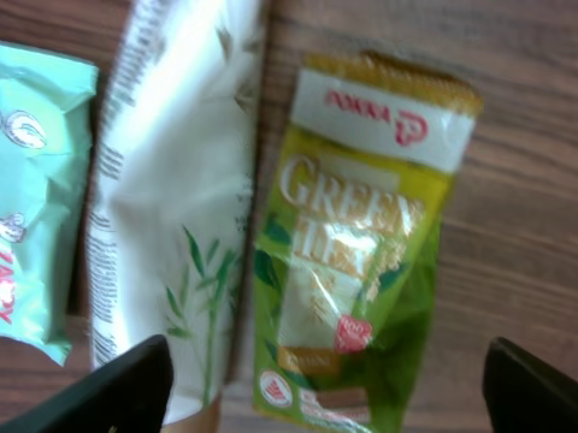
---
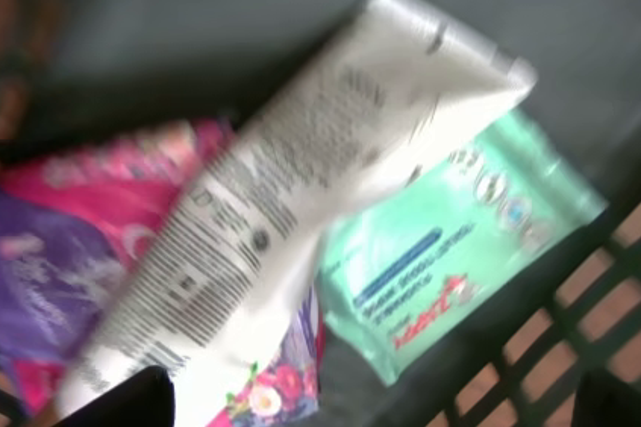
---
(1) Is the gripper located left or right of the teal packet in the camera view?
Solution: left
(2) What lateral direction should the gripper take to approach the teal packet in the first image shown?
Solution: left
